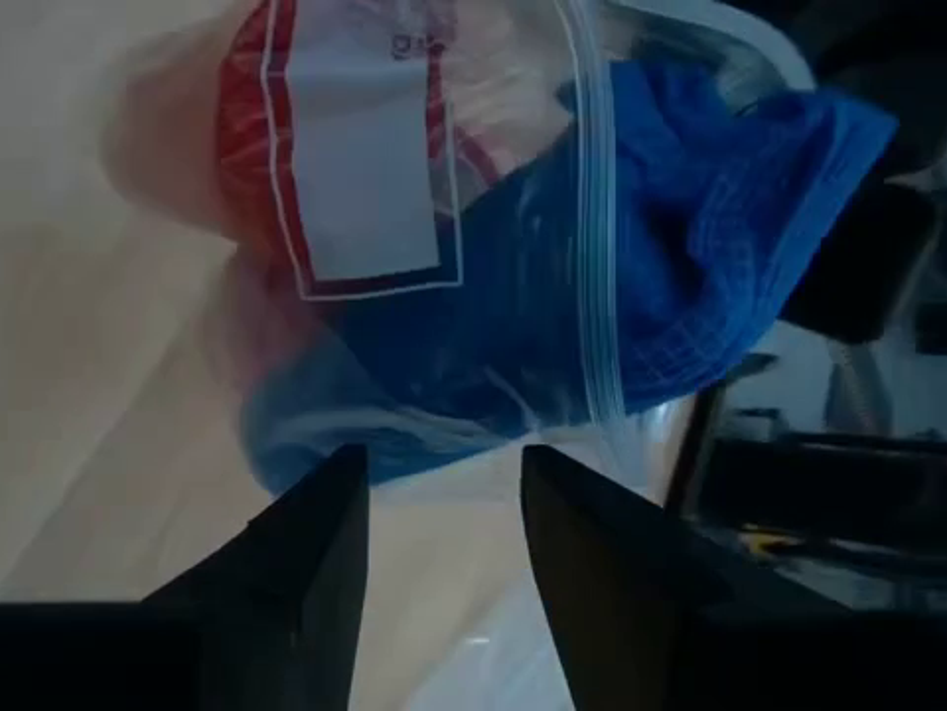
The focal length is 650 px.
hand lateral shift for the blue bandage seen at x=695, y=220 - 0.037 m right
